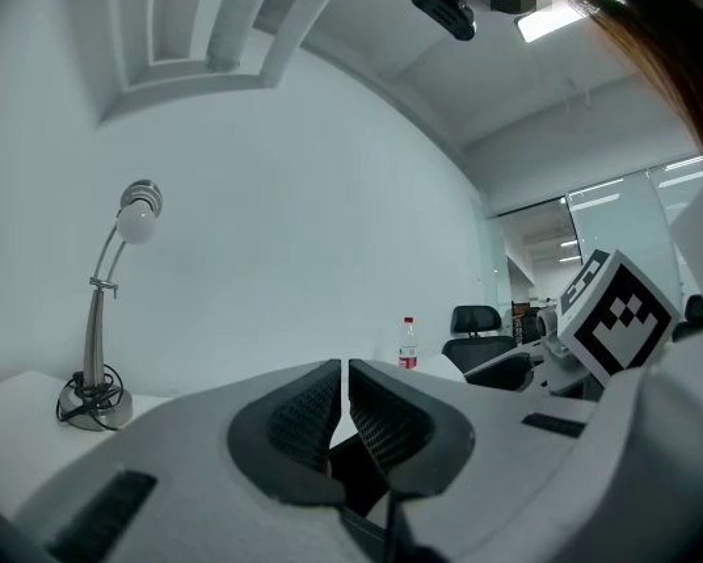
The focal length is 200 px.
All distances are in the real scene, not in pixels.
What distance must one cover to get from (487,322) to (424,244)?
709mm

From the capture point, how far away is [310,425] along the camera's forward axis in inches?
2.99

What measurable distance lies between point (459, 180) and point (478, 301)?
116.2 centimetres

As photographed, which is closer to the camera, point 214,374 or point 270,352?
point 214,374

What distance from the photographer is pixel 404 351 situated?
0.691 m

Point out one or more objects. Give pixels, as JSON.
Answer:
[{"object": "water bottle", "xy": [407, 341]}, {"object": "desk lamp", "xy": [95, 336]}]

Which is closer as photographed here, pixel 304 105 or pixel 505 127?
pixel 304 105

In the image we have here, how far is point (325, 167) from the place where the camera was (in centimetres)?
70.8

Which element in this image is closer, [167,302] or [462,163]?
[167,302]

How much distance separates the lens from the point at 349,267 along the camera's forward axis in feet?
2.398

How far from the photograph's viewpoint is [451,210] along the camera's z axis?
1401 mm

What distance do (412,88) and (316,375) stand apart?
2.909 metres

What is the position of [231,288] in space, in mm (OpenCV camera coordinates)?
(-323, 22, 484)

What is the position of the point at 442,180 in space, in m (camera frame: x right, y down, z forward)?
(0.740, -0.799, 1.392)

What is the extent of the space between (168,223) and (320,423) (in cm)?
59.3

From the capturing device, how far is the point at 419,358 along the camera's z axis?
37.00 inches

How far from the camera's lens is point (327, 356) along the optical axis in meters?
0.640

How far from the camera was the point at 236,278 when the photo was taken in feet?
1.620
